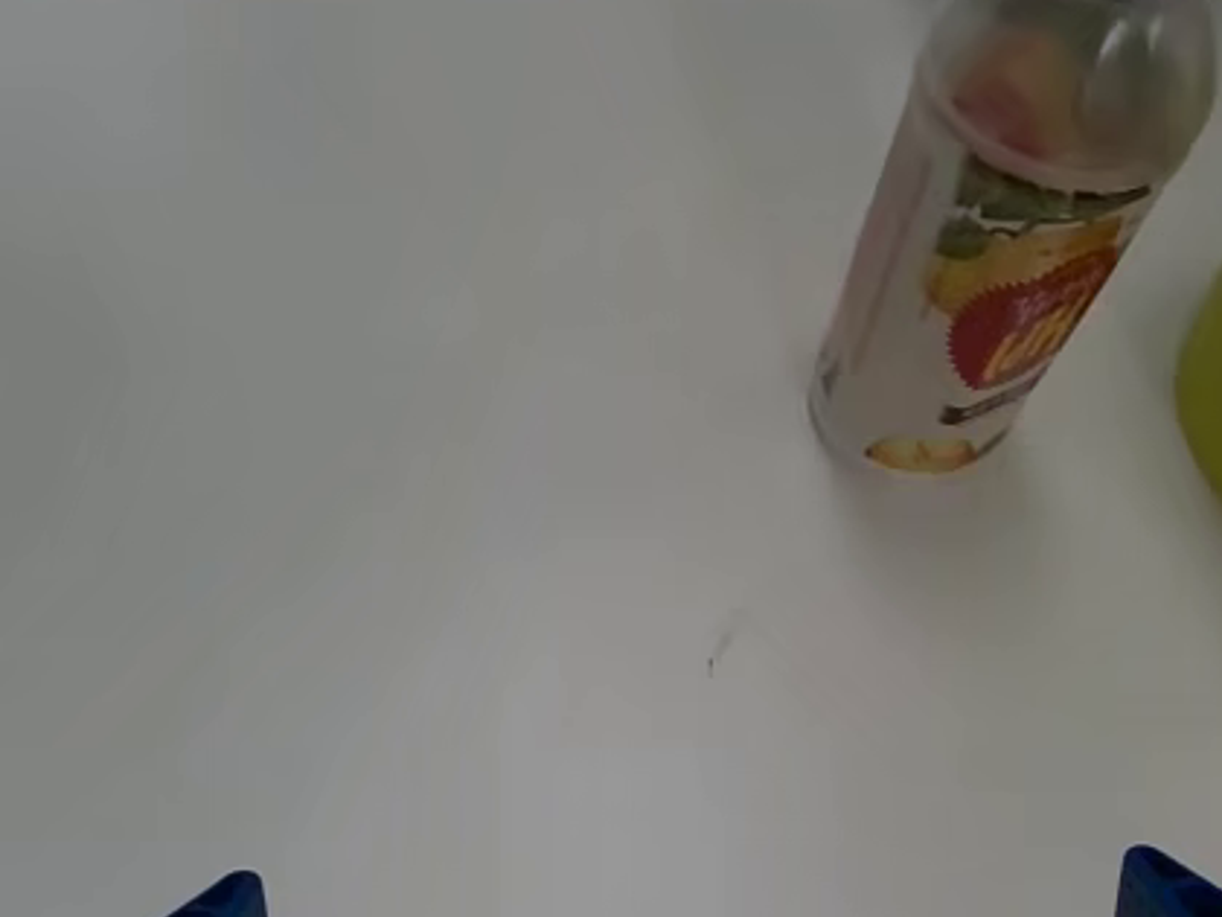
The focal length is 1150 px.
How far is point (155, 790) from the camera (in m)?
0.297
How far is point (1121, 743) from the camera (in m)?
0.350
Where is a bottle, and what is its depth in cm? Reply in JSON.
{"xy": [1005, 184], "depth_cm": 26.1}
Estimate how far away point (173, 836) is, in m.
0.293
